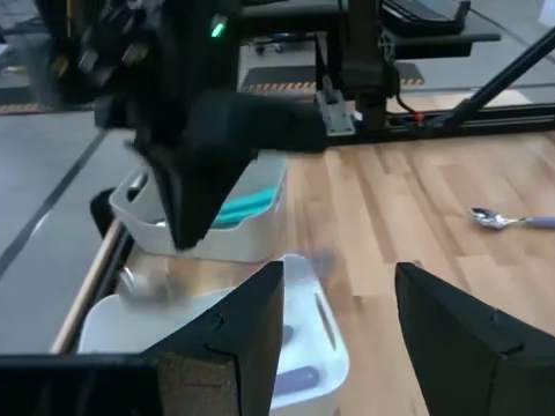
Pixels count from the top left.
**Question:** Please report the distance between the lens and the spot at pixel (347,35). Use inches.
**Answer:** About 21.2 in.

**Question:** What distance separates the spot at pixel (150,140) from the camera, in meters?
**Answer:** Depth: 0.221 m.

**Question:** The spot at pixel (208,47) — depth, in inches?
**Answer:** Approximately 8.3 in.

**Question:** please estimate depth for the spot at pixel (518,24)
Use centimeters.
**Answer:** Looks like 355.1 cm.

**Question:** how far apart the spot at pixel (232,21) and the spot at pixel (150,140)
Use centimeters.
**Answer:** It's about 8.3 cm.

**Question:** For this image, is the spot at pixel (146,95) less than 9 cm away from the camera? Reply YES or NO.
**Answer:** NO

